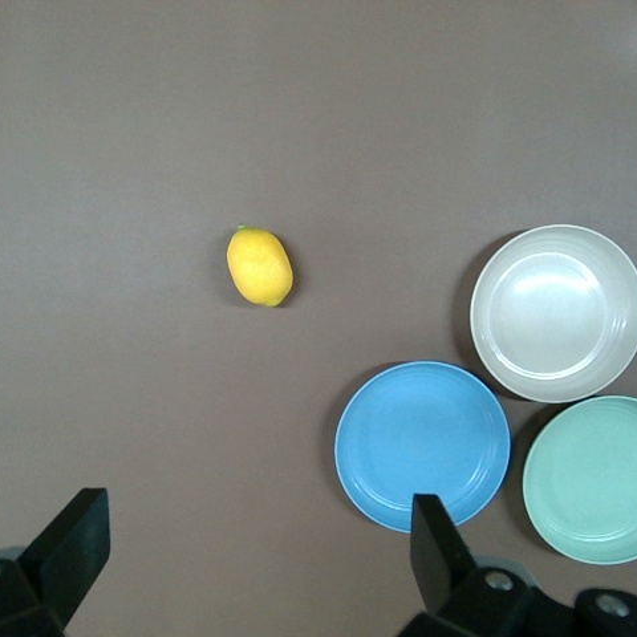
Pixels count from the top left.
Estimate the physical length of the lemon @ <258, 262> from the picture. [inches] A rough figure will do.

~3 in

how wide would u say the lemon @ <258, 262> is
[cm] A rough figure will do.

~6 cm

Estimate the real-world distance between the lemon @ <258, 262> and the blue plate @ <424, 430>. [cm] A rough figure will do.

~27 cm

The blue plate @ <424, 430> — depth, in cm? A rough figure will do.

~59 cm

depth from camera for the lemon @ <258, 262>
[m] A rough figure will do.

~0.52 m

